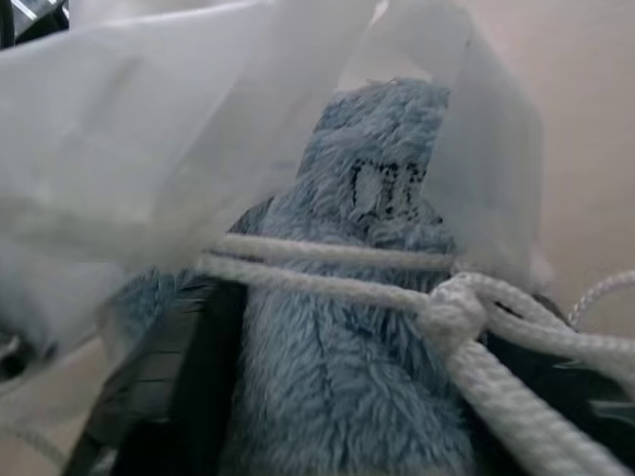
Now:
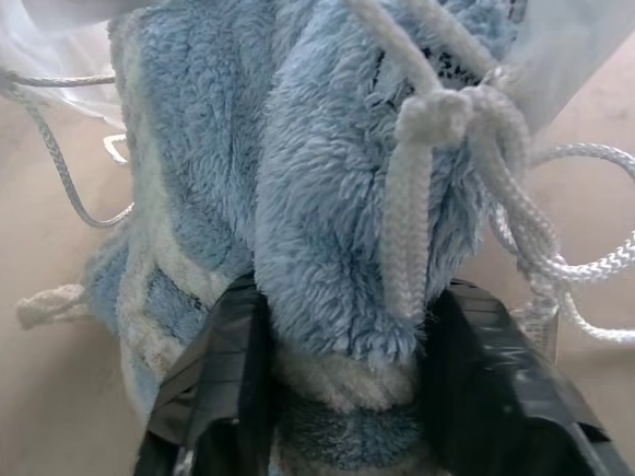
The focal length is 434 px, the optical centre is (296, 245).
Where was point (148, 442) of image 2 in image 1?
on the gripper
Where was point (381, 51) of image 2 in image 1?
moved
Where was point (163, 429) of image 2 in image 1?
on the gripper
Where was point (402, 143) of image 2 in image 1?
moved
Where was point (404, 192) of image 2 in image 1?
moved
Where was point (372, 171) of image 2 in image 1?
moved
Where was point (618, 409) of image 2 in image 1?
out of view
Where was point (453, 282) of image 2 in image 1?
on the gripper
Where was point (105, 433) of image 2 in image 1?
out of view
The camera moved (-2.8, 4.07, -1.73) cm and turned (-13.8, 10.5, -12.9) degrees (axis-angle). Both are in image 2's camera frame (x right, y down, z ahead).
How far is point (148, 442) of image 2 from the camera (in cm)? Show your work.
In image 1: it moves with the camera, so can't triangulate
Depth ≈ 5.7 cm
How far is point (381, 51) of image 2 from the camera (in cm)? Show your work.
In image 1: it moved, so can't triangulate
Depth ≈ 6.2 cm
